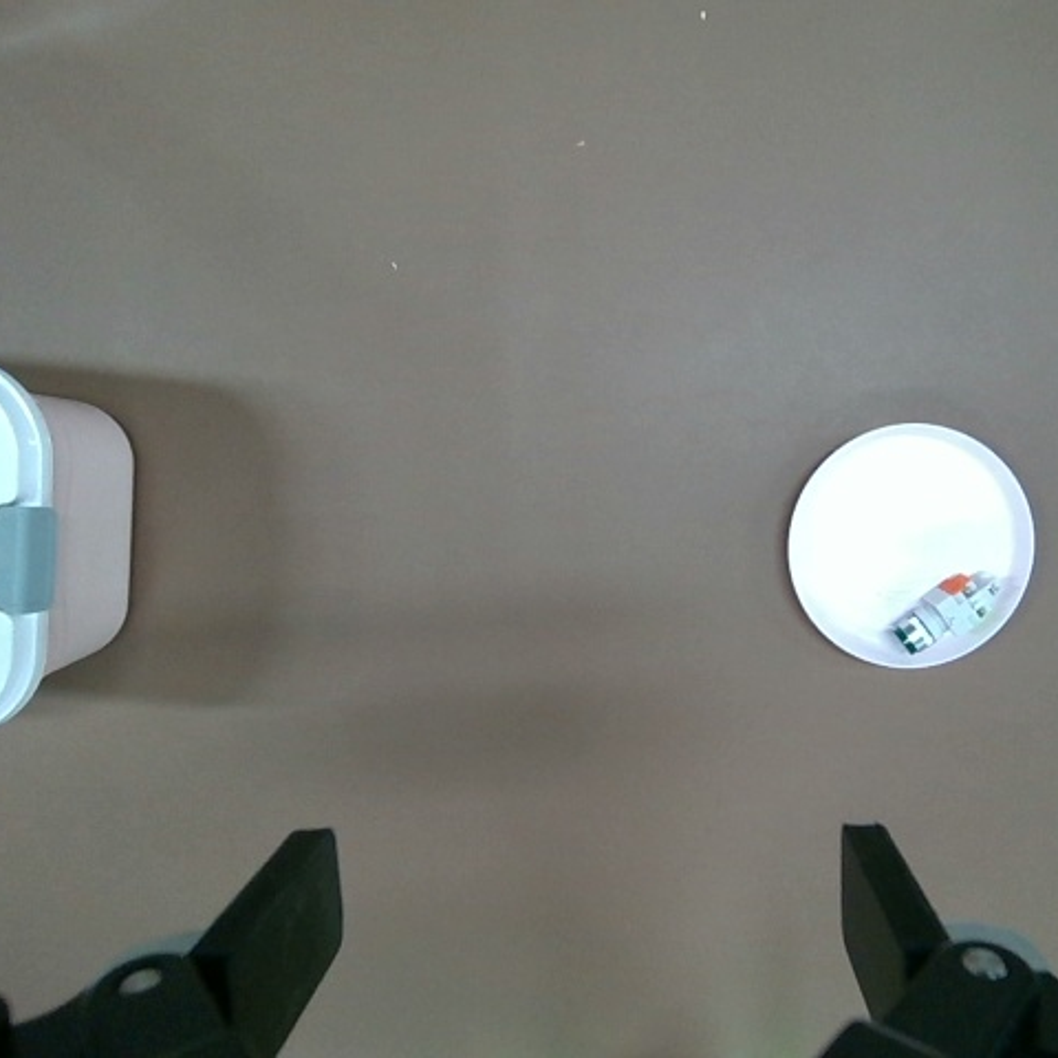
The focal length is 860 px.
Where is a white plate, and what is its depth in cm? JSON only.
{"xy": [913, 505], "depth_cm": 64.7}
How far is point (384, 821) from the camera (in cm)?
68.4
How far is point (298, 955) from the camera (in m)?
0.132
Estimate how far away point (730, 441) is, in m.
0.651
